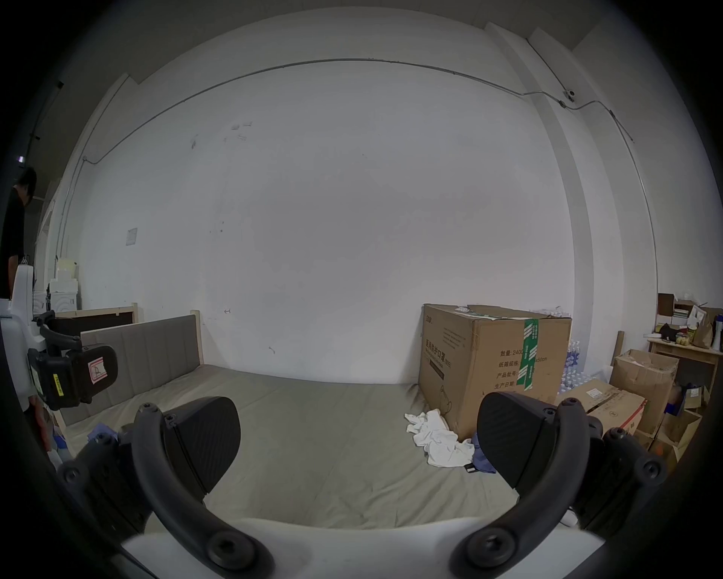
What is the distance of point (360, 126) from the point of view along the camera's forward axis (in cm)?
122.5

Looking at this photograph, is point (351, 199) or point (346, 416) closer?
point (346, 416)

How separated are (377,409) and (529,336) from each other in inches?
29.17

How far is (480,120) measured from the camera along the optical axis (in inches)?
47.25

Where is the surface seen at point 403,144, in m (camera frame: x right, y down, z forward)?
(0.281, -0.993, 1.225)

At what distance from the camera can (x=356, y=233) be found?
1239 mm

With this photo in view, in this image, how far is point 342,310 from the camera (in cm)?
124.4

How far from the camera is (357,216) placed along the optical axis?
1237mm

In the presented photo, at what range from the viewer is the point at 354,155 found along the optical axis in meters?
1.23

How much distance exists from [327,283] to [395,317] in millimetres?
446

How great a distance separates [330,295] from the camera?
1.24 meters

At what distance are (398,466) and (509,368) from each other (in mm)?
514

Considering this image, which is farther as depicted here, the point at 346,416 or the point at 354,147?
the point at 354,147

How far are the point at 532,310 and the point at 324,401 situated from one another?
1.49m

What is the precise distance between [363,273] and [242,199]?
0.98 meters

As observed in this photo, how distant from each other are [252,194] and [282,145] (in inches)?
16.46

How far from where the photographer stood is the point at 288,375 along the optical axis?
1247 mm

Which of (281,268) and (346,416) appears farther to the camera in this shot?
(281,268)

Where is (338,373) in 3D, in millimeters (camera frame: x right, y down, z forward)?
(-144, 510, 1246)

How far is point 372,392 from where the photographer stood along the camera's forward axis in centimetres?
110.2

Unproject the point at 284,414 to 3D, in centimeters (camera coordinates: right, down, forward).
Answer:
(-34.6, 55.8, 82.0)
